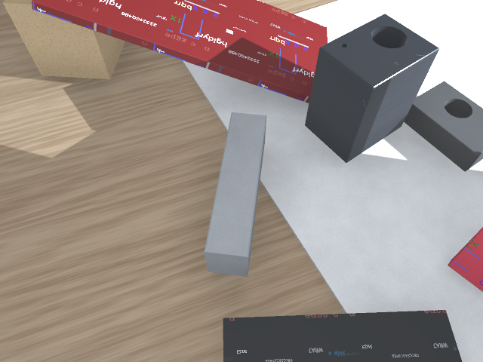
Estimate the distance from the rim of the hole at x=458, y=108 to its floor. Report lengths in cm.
1.4
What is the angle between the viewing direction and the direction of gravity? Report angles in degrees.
34
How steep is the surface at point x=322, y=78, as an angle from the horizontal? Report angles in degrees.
90
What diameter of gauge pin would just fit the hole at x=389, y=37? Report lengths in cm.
2.3
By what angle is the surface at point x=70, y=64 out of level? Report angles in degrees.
90
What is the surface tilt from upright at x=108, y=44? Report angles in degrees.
0
